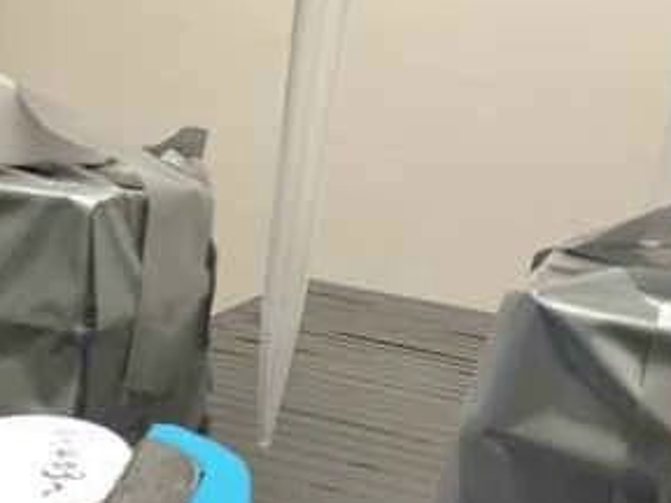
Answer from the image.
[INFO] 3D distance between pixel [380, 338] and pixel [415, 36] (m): 0.271
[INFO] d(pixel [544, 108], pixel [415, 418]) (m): 0.363
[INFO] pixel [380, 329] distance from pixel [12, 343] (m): 0.412
